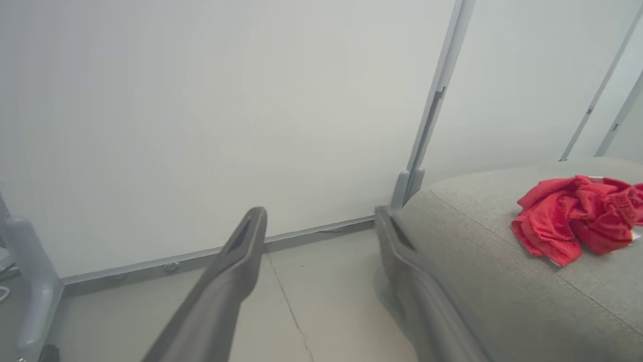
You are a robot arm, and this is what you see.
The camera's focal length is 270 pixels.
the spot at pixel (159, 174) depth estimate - 557 millimetres
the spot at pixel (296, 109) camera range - 630 millimetres
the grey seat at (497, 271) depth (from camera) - 416 millimetres
